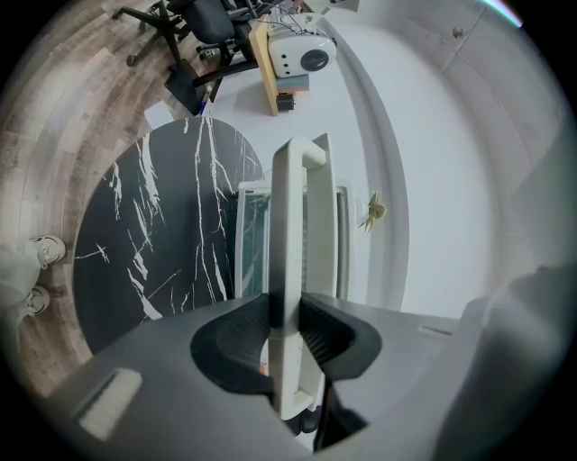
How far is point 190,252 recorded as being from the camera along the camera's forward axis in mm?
179

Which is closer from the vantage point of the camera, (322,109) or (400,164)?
(400,164)

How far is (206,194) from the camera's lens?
213 mm

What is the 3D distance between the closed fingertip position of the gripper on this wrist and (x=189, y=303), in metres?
0.174

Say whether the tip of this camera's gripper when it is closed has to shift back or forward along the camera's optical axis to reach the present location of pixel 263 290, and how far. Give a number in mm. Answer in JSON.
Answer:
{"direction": "forward", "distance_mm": 164}

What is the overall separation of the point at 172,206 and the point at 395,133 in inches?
43.91

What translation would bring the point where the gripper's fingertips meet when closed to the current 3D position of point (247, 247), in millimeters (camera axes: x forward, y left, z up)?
(172, 90, 13)

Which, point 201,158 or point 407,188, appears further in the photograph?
point 407,188

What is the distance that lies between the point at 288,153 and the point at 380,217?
0.279m

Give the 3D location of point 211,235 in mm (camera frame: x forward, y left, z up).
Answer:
(231, 137, -13)

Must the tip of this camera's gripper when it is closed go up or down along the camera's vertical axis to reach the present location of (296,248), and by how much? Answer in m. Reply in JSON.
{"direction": "up", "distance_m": 0.038}

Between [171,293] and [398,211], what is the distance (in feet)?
3.315

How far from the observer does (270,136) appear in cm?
85.2

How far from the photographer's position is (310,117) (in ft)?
2.723

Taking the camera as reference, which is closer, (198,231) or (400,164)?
(198,231)

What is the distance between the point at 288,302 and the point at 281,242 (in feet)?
0.156

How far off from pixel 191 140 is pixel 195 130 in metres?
0.021

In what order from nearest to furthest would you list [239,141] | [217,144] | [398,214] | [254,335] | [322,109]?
[254,335] → [217,144] → [239,141] → [398,214] → [322,109]

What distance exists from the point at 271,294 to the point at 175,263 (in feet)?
0.472

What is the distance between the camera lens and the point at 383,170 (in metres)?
0.772

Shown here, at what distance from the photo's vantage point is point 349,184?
0.260 meters

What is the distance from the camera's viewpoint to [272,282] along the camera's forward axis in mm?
102

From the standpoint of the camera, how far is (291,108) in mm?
803

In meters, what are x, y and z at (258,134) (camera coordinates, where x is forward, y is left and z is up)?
(0.863, 0.202, 0.683)

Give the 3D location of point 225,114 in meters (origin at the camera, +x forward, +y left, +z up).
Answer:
(0.909, 0.517, 0.979)

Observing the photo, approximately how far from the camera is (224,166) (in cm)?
26.6

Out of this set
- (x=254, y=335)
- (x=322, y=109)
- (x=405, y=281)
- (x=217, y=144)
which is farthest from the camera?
(x=322, y=109)
